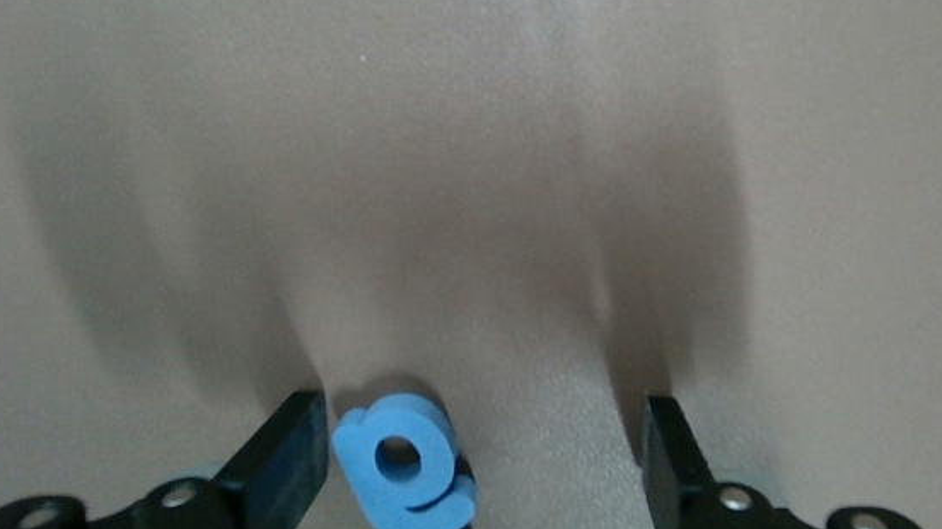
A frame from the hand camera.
From the tips of the fingers, how far is it to the blue letter located at (400, 461), in inches? Number only.

0.9

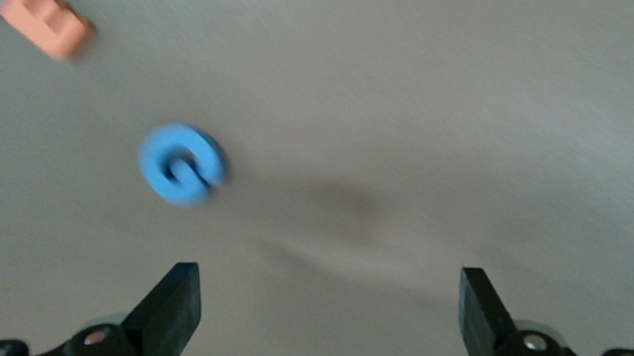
From the tips of the fingers, how far is it to the orange letter located at (46, 15), in inches? Number only.

6.3

